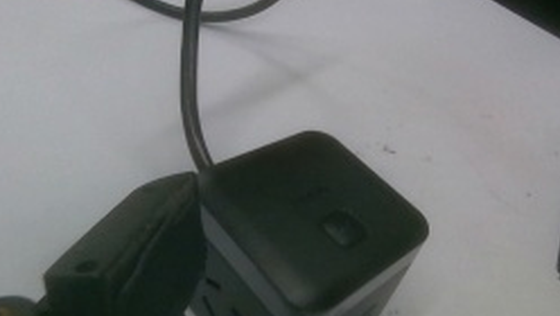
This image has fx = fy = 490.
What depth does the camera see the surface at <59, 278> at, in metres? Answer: 0.066m
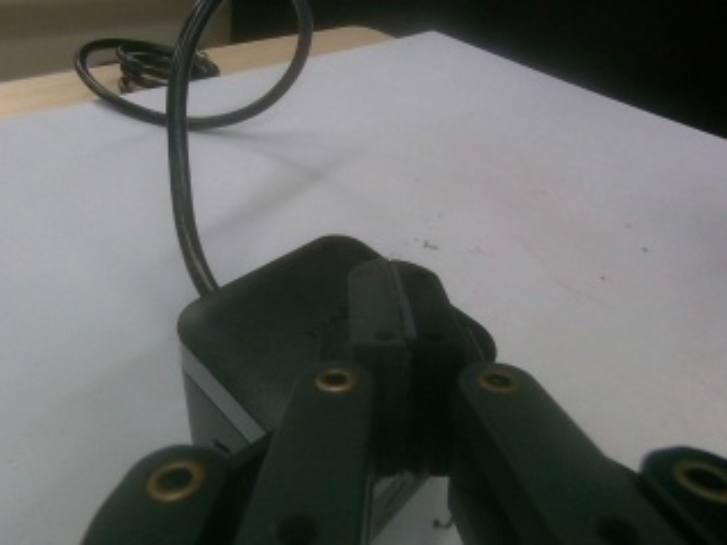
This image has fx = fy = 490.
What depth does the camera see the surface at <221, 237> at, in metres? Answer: 0.222m
